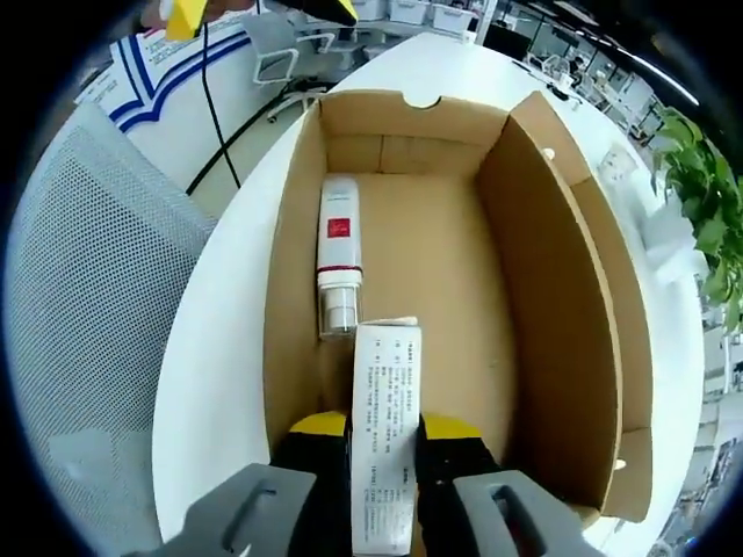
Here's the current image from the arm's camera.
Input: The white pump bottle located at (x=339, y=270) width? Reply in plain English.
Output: It measures about 1.0 in.
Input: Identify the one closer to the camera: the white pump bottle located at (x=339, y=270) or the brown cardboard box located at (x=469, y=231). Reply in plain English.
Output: The white pump bottle, by the look of it.
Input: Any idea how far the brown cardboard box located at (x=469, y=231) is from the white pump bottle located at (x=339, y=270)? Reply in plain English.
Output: Close to 4.6 in.
